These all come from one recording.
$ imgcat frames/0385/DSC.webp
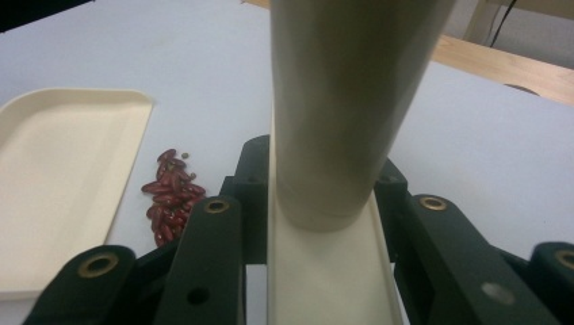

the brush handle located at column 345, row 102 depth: 5.2 centimeters.
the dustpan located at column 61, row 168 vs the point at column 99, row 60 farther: The point at column 99, row 60.
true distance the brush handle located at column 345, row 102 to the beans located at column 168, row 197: 17.6 centimeters.
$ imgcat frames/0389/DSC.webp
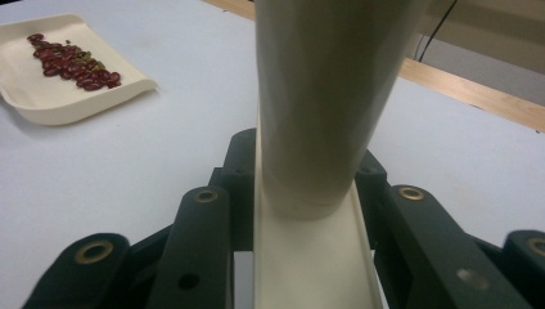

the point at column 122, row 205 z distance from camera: 18.0 centimeters.
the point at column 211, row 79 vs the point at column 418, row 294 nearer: The point at column 418, row 294.
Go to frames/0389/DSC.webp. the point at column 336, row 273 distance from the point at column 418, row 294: 1.8 centimeters.
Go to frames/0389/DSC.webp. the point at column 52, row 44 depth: 29.7 centimeters.
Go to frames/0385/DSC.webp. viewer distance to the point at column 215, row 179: 21.1 centimeters.
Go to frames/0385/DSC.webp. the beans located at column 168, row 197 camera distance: 19.8 centimeters.
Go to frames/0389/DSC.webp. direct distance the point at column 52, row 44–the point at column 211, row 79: 17.9 centimeters.
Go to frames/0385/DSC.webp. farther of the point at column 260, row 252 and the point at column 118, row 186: The point at column 118, row 186.
